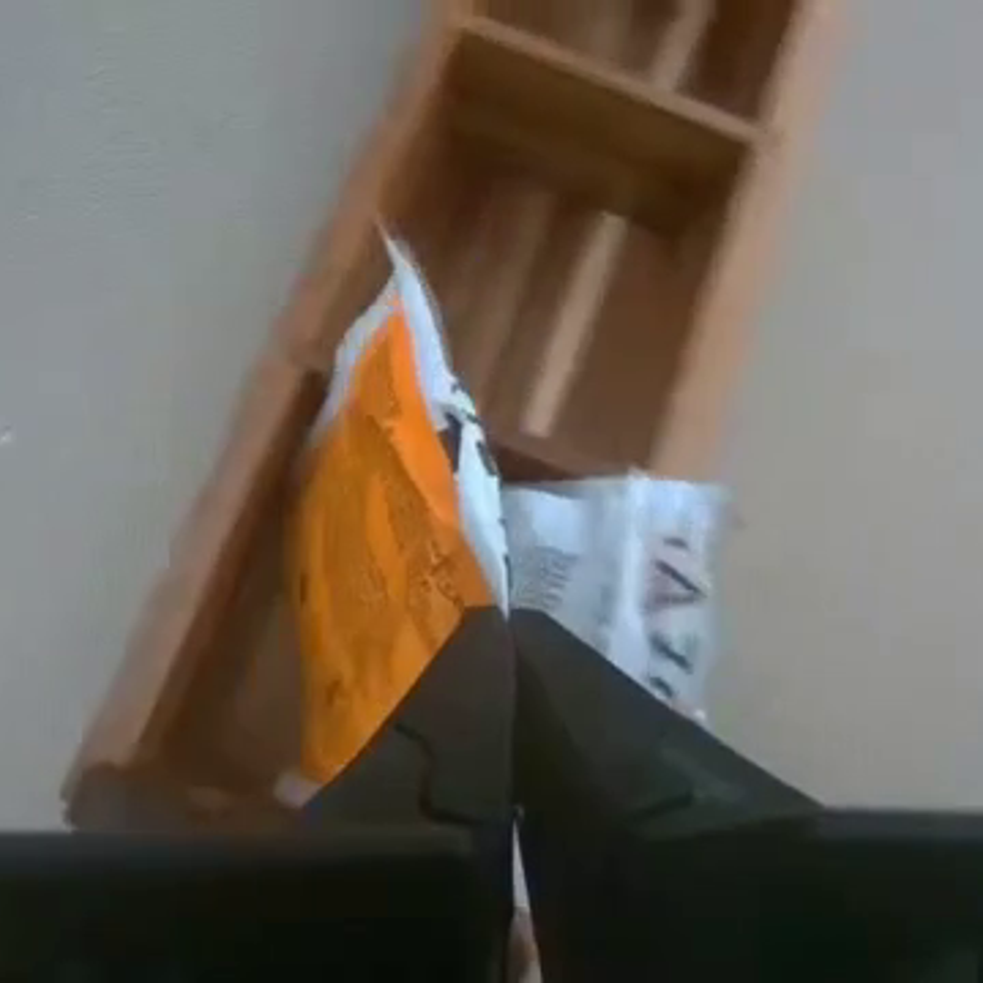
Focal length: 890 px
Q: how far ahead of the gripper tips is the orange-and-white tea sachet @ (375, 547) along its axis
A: 2.6 cm
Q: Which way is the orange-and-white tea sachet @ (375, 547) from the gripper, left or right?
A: left
